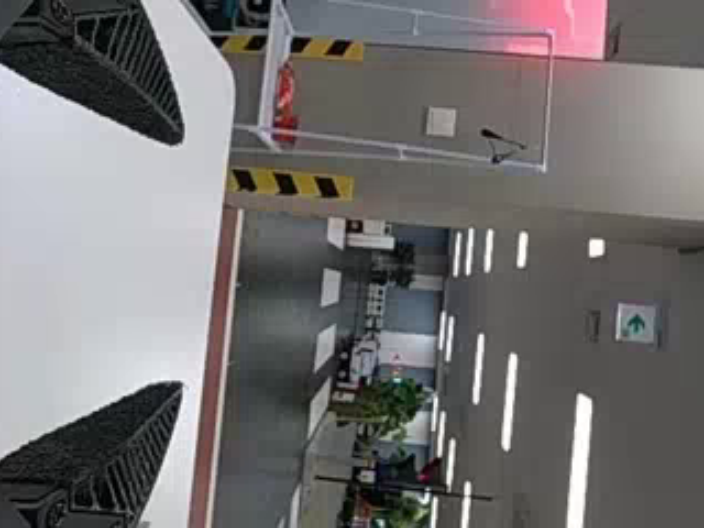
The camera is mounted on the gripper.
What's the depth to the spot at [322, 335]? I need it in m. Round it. The depth is 7.0 m.
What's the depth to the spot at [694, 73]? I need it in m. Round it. The depth is 2.0 m.
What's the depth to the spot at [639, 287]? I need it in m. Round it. The depth is 3.2 m.
